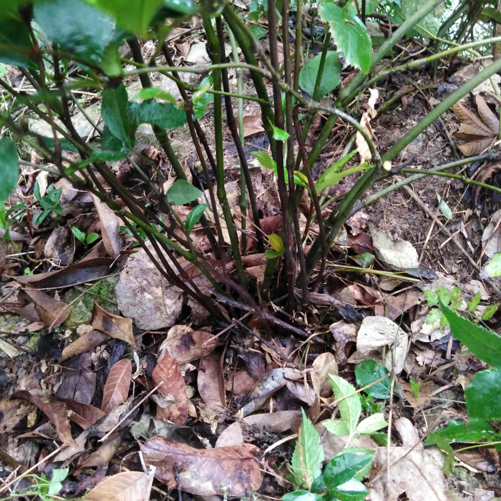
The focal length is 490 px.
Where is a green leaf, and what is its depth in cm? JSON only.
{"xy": [307, 453], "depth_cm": 51.6}
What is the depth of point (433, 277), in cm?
72.4
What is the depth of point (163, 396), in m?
0.609
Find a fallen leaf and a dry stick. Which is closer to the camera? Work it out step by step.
Fallen leaf: at (205, 466), depth ~ 54.1 cm
Dry stick: at (441, 227), depth ~ 78.3 cm
Depths: 54.1 < 78.3
Closer: fallen leaf
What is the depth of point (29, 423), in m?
0.637
